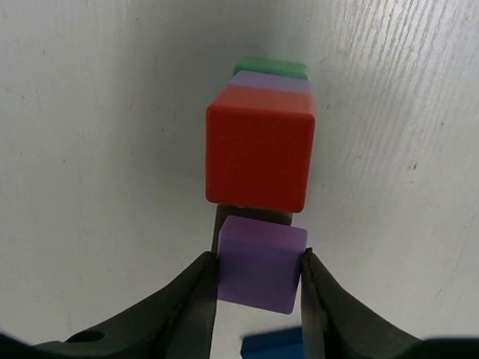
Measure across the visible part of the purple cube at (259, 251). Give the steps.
Real size ≈ 3.2 cm
Endpoints: (249, 306), (266, 222)
Apparent size = sqrt((266 - 249)^2 + (306 - 222)^2) = 86 px
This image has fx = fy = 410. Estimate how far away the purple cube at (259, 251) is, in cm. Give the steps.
Distance from the camera = focal length * real size / apparent size = 410 * 3.2 / 86 = 15.3 cm
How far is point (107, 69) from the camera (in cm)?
19.5
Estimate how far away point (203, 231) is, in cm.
23.3
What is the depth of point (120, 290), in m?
0.257
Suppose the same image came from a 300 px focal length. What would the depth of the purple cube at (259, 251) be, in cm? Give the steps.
Distance from the camera = focal length * real size / apparent size = 300 * 3.2 / 86 = 11.2 cm
